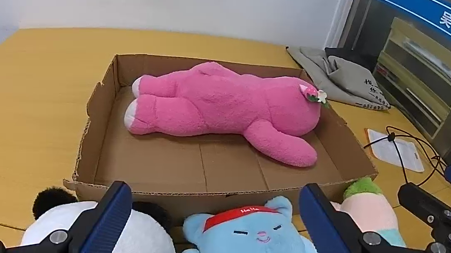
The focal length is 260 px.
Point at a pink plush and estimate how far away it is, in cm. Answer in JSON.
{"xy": [202, 99], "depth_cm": 41.2}
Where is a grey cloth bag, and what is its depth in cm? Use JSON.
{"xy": [346, 82], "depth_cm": 71.1}
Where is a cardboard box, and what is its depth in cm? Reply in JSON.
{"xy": [207, 172], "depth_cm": 40.1}
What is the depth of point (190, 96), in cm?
42.2
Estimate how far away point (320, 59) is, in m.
0.809
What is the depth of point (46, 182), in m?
0.312
